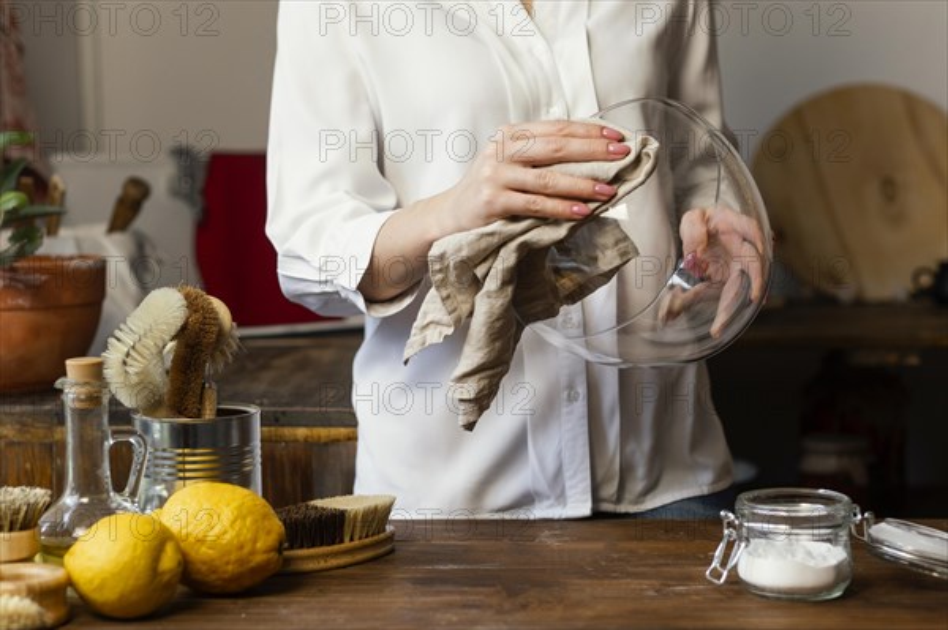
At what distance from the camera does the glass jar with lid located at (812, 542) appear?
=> 63.1 in
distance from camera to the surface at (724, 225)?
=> 69.3 in
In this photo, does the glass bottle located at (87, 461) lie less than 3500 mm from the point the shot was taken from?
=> yes
